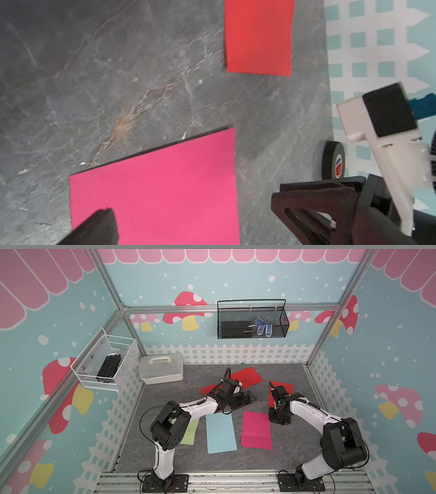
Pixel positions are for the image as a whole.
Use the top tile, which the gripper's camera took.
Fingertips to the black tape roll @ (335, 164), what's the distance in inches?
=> Roughly 17.0 inches.
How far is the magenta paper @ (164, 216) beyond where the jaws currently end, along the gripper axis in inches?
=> Roughly 2.6 inches.
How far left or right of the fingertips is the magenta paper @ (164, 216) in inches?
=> Left 2.0 inches.
